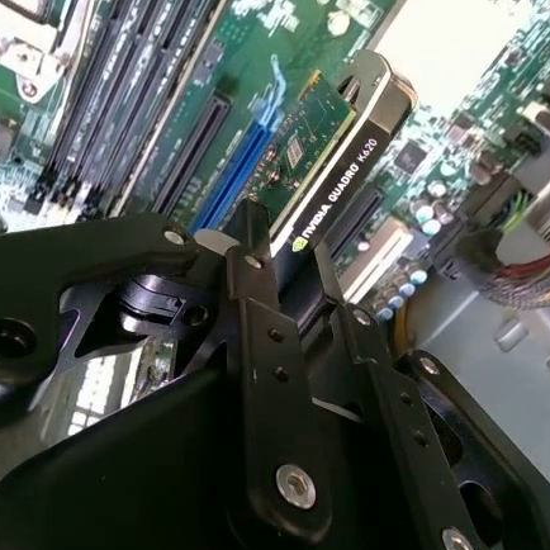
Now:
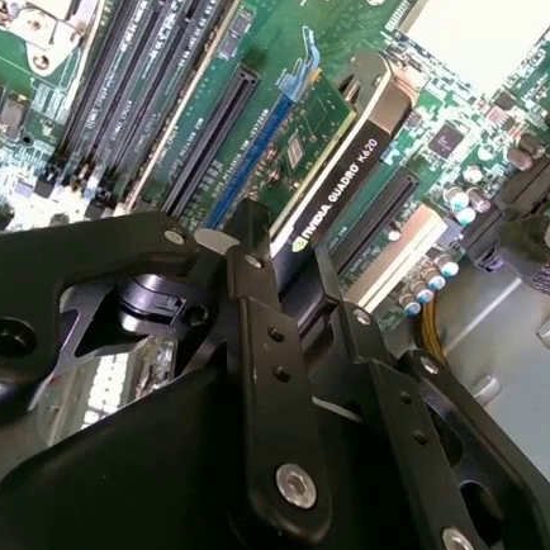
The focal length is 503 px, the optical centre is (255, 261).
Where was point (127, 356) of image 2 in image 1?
[114, 360]
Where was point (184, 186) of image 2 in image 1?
[165, 202]
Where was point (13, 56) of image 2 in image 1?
[4, 85]
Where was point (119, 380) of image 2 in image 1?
[106, 384]
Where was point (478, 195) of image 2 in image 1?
[443, 208]
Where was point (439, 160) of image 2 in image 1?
[404, 175]
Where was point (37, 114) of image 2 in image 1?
[27, 137]
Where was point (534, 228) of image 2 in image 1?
[485, 242]
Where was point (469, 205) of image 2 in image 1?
[434, 218]
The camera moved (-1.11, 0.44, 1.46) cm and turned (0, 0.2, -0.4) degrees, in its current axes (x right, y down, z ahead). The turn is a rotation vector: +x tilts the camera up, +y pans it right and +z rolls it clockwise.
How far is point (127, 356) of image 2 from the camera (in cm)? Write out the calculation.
Match in image 1: (114, 360)
Lens distortion: small
Without the rotation = (114, 360) rotated by (0, -0.2, 0.4) degrees = (111, 359)
Disparity in x = 111 - 127 = -16 px
Pixels from centre = 111 - 255 = -144 px
Depth = (focal length × move right - pixels from centre × move ahead) / disparity = (503 × (-1.11) - (-144) × 1.46) / (-16) = (-558.33 - (-210.24)) / (-16) = -348.09 / (-16) = 21.8 cm
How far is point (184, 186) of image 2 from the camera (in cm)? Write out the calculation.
Match in image 1: (165, 202)
Lens distortion: small
Without the rotation = (165, 202) rotated by (0, -0.2, 0.4) degrees = (164, 201)
Disparity in x = 164 - 184 = -20 px
Pixels from centre = 164 - 255 = -91 px
Depth = (focal length × move right - pixels from centre × move ahead) / disparity = (503 × (-1.11) - (-91) × 1.46) / (-20) = (-558.33 - (-132.86)) / (-20) = -425.47 / (-20) = 21.3 cm
